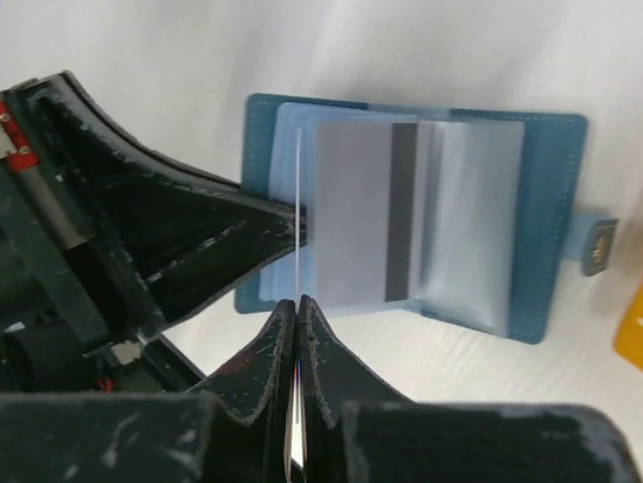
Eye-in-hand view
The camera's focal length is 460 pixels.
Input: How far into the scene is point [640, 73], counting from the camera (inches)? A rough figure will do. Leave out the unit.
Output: 7
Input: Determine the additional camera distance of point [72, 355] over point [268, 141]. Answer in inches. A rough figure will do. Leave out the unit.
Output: 5
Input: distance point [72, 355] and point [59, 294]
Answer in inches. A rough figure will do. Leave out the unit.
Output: 9
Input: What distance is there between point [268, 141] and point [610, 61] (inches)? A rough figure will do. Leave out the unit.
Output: 6
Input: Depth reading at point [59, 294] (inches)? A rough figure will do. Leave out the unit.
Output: 6
